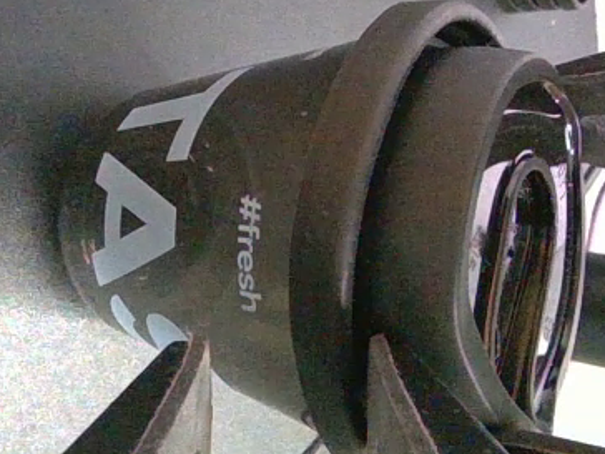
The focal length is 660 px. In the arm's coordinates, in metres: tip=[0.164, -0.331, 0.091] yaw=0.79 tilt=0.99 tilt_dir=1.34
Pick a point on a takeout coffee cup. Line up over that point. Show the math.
Takeout coffee cup: pixel (191, 230)
Spot straight below the gripper: (289, 377)
Gap right in the picture ≈ 0.005 m, after correcting for the viewing angle (in raw pixels, the point is left of the landing spot)
Gap up in the picture ≈ 0.019 m
Picture right, in the arm's axes = (cos(yaw), sin(yaw)) = (cos(0.79), sin(0.79)) = (0.704, 0.710)
Picture up, in the arm's axes = (-sin(yaw), cos(yaw)) = (-0.710, 0.704)
Move = gap right * picture right + gap up * picture up = 0.005 * (0.704, 0.710) + 0.019 * (-0.710, 0.704) = (-0.010, 0.017) m
New position = tip + move = (0.164, -0.331) + (-0.010, 0.017) = (0.154, -0.314) m
Length of the move = sqrt((-0.010)^2 + 0.017^2) = 0.01972 m
Lined up before the move (within 0.02 m)? 0.01972 < 0.02, so yes
